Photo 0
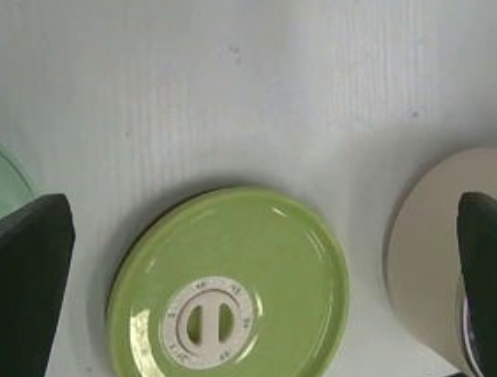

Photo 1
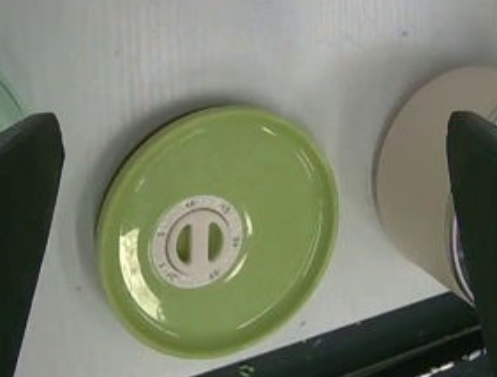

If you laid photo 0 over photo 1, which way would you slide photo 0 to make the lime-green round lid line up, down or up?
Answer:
up
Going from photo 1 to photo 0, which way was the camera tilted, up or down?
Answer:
up
